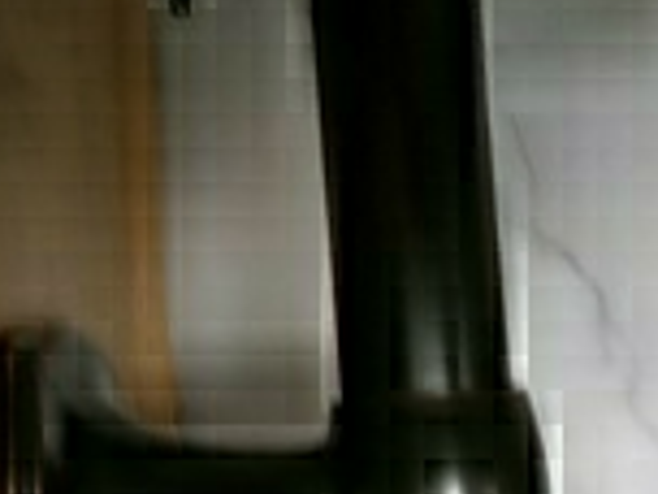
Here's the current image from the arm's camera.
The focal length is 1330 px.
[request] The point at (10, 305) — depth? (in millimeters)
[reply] Approx. 156 mm
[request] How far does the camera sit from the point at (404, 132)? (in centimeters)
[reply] Approx. 16.4 cm
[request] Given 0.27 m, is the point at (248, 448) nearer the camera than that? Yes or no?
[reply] Yes
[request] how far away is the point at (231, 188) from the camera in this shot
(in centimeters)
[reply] Approx. 25.7 cm
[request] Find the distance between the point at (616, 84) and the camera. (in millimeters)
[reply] Approx. 254 mm
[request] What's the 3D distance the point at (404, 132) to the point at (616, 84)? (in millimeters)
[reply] Approx. 101 mm
